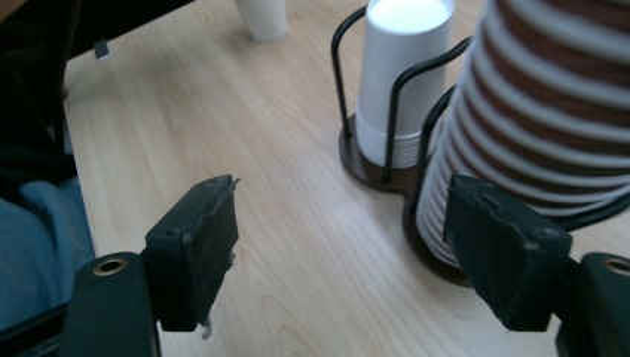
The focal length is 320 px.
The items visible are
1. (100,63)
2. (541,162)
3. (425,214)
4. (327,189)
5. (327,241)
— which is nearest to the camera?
(541,162)

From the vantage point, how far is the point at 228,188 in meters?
0.094

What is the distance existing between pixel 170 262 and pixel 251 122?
0.321 m

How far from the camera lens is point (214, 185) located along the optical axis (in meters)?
0.093

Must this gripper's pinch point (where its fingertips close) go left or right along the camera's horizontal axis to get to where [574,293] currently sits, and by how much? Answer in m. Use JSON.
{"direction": "right", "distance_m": 0.041}

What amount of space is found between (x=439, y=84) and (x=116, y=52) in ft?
1.613

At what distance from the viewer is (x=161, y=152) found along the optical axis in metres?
0.373

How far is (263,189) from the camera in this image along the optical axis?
1.066 ft

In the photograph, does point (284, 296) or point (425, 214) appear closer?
point (425, 214)

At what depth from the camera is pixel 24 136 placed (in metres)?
0.461

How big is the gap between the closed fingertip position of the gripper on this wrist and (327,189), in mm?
201

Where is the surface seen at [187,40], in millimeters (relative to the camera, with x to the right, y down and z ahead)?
(-188, -208, 482)

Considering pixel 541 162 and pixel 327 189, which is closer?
pixel 541 162

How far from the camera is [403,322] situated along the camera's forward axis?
243 millimetres

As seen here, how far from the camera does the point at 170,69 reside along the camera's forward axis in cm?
45.2

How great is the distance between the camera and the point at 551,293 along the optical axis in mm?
68

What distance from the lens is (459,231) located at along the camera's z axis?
93 mm

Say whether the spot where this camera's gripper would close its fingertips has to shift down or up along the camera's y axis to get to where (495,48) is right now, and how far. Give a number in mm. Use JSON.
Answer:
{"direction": "up", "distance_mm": 56}

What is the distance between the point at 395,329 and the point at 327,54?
0.330 m

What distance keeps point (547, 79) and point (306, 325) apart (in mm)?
224

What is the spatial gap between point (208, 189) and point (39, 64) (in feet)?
1.607

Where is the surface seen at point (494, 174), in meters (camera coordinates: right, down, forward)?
(0.082, -0.002, 0.145)

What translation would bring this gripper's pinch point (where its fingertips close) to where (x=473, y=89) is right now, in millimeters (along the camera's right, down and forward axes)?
(58, -46, 22)

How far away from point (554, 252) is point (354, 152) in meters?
0.255

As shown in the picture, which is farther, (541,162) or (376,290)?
(376,290)

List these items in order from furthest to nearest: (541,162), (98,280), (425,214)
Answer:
(425,214) → (541,162) → (98,280)

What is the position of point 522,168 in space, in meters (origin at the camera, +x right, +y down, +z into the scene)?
(0.086, -0.004, 0.131)
